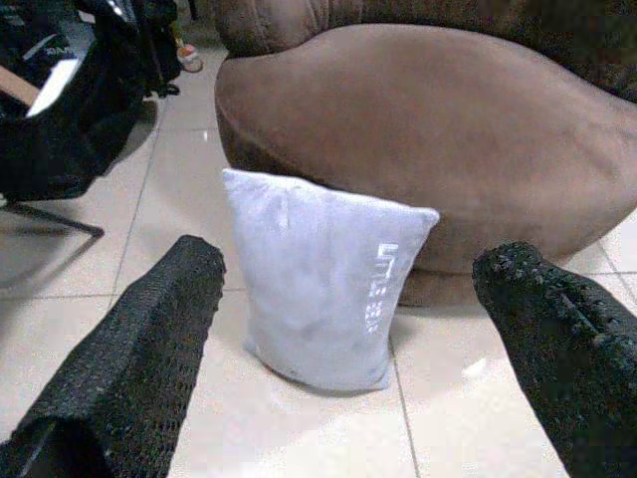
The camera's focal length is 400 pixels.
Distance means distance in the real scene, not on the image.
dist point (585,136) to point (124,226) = 90.0 centimetres
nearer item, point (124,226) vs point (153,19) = Point (124,226)
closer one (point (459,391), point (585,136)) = Point (585,136)
